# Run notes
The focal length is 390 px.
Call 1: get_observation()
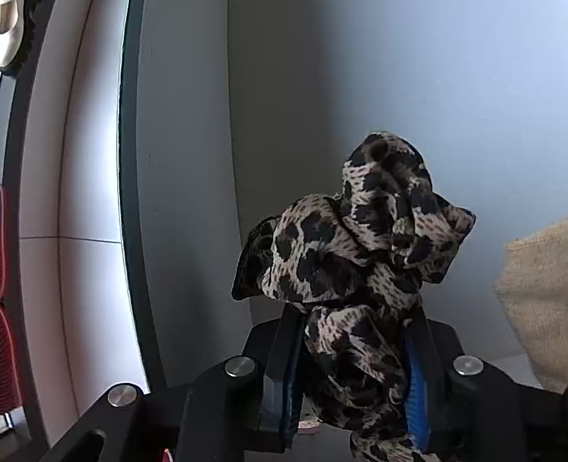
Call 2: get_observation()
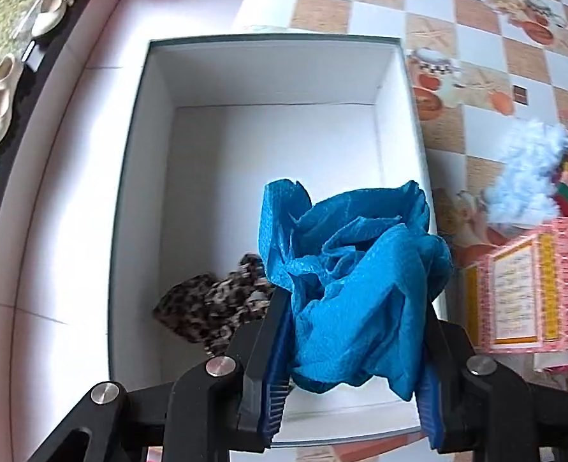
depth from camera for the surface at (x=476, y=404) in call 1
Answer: Roughly 63mm from the viewpoint.
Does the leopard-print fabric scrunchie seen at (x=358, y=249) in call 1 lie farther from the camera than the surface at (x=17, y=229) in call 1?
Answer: No.
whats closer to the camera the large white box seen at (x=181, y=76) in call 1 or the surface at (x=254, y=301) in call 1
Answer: Closer: the large white box seen at (x=181, y=76) in call 1
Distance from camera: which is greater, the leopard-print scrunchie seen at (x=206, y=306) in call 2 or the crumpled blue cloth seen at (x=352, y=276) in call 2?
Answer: The leopard-print scrunchie is more distant.
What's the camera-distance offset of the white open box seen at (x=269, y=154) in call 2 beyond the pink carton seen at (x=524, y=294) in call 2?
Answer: Around 142mm, I think.
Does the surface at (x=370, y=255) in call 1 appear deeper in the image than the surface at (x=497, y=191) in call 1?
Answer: No.
